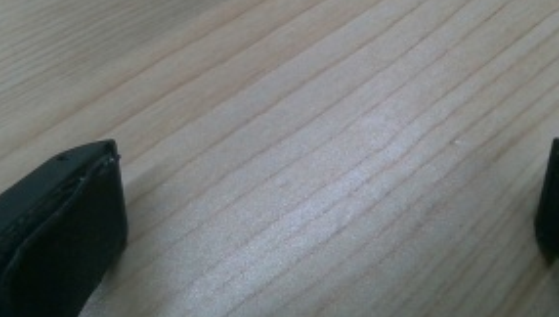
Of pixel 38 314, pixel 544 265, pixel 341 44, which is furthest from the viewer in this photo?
pixel 341 44

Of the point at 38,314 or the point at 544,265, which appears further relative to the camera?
the point at 544,265

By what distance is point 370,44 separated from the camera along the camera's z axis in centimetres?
11.7

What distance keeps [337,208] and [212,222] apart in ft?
0.10

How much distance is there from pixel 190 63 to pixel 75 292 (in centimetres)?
6.6

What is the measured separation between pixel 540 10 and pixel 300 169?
0.09m

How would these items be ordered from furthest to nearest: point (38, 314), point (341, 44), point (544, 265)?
point (341, 44) > point (544, 265) > point (38, 314)

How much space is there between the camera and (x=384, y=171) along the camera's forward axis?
103mm

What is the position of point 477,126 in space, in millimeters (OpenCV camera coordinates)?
(50, -8, 106)

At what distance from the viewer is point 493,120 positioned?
0.11m

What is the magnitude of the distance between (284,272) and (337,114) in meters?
0.04

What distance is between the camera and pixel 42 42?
12.0cm

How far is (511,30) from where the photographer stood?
0.12m

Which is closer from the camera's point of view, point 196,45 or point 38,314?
point 38,314

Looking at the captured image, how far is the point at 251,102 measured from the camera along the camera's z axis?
0.11m

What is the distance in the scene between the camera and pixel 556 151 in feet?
0.25

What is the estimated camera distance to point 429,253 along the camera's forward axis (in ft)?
0.31

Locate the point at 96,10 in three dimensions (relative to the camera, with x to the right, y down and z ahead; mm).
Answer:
(-54, -44, 124)

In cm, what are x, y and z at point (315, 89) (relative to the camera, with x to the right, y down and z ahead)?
(1.0, -1.8, 11.2)

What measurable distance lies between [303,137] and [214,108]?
0.081 feet

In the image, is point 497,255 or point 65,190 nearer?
point 65,190

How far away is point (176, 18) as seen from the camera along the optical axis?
12.2cm

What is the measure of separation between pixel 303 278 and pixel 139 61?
0.238 feet
